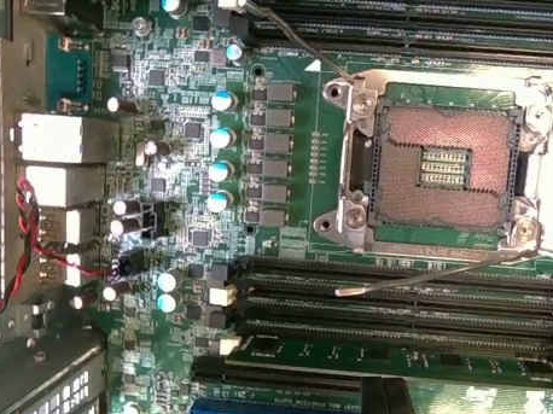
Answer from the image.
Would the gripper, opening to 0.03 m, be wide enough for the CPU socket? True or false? false
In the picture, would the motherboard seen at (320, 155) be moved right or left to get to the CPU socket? right
